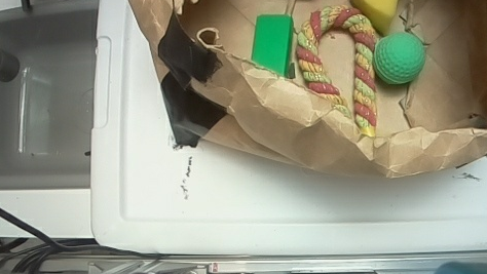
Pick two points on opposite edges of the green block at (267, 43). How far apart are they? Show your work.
Real size: about 3.0 cm
Opposite edges: (254, 42), (291, 46)
Size in pixels = sqrt((291 - 254)^2 + (46 - 42)^2) = 37 px
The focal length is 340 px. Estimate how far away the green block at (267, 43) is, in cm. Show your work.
Depth = focal length * real size / size in pixels = 340 * 3.0 / 37 = 27.6 cm
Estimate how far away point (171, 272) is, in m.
0.281
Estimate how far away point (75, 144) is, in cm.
30.0
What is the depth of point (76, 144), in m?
0.300
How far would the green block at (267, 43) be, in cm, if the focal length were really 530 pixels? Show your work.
Depth = focal length * real size / size in pixels = 530 * 3.0 / 37 = 43.0 cm
